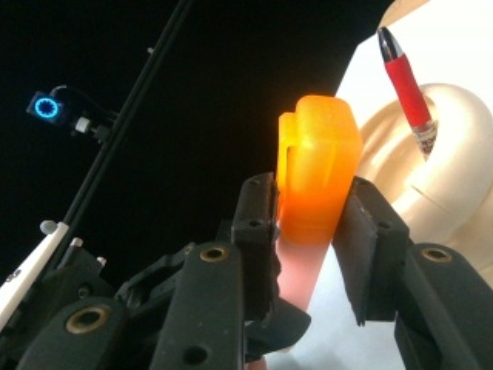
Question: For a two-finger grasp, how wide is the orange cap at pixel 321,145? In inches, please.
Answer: 0.8 in

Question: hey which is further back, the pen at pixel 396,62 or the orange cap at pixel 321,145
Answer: the pen

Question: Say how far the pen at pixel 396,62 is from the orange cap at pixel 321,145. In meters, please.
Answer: 0.112 m

